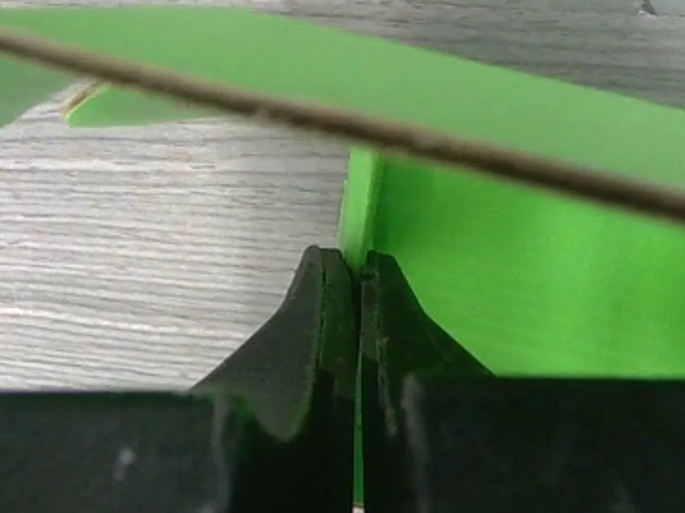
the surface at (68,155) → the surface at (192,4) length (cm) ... 4.4
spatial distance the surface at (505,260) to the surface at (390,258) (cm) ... 2.5
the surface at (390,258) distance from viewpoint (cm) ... 14.3
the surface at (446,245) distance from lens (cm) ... 15.1
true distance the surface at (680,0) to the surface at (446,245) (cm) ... 6.4
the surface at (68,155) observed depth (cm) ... 16.2
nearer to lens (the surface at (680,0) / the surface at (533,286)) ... surface at (680,0)
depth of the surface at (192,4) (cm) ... 14.7
